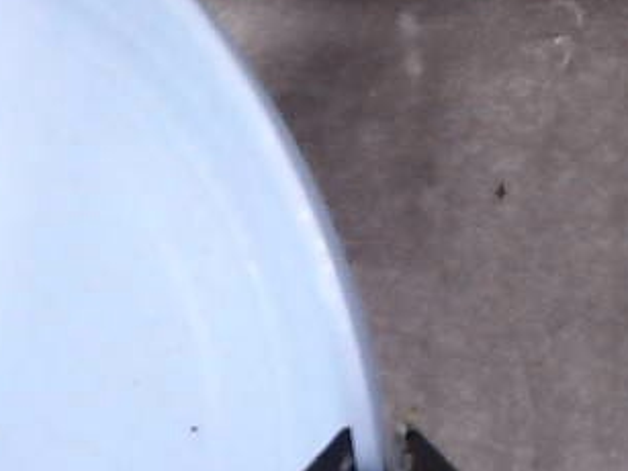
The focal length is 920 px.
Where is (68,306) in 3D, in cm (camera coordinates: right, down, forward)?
(-4.6, 1.3, 17.6)

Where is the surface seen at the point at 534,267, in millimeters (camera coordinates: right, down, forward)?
(65, 9, 269)

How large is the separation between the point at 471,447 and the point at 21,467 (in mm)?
130

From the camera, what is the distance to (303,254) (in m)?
0.114

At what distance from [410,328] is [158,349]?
0.131 metres

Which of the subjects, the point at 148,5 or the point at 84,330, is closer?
the point at 148,5

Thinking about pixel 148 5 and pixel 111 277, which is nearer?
pixel 148 5

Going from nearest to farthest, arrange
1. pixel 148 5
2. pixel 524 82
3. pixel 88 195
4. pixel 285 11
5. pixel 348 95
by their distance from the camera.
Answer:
pixel 148 5 < pixel 88 195 < pixel 524 82 < pixel 348 95 < pixel 285 11

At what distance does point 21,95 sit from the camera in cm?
16.8

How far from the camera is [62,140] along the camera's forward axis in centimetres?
16.6

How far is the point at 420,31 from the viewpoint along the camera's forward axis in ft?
1.008

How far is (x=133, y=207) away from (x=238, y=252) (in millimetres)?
23

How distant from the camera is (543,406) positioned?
258 millimetres

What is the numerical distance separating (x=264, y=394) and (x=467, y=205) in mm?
148

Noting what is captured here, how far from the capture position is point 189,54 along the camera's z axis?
0.141 meters

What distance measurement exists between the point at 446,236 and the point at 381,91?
0.057 meters

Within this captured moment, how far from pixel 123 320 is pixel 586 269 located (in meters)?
0.146

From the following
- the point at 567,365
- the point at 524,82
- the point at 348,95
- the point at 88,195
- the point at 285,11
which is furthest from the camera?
the point at 285,11

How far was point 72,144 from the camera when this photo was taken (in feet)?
0.541

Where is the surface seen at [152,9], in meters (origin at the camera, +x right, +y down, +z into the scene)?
(-0.024, -0.034, 0.143)

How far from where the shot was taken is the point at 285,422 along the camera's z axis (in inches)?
5.88

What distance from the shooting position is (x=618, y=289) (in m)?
0.255

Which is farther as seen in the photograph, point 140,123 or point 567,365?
point 567,365
